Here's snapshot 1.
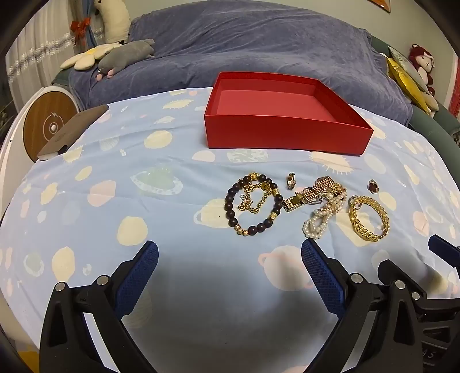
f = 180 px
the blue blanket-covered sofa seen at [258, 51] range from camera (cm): 81.9
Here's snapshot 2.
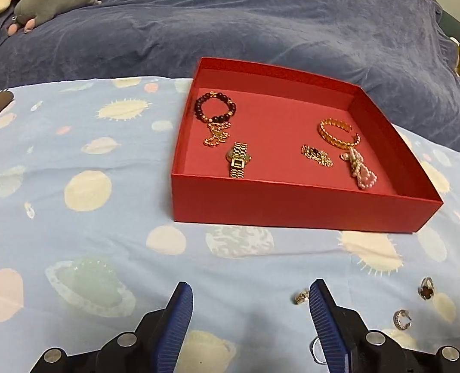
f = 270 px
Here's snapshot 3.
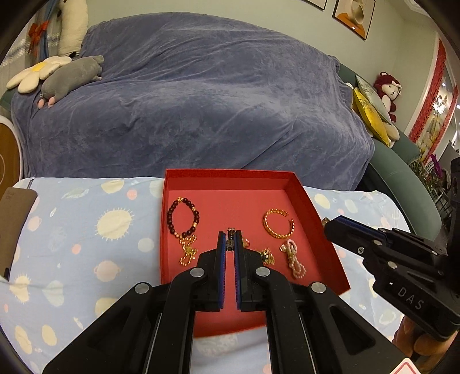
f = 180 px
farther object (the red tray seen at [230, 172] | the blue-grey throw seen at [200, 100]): blue-grey throw
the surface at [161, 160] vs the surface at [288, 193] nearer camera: surface at [288, 193]
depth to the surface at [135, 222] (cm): 24.6
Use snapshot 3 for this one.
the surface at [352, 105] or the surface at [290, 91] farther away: surface at [352, 105]
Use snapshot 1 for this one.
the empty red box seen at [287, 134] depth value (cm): 20.9
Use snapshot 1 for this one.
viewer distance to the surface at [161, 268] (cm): 13.2
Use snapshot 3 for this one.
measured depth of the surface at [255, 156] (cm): 76.7
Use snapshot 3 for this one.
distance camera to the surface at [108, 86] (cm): 60.7
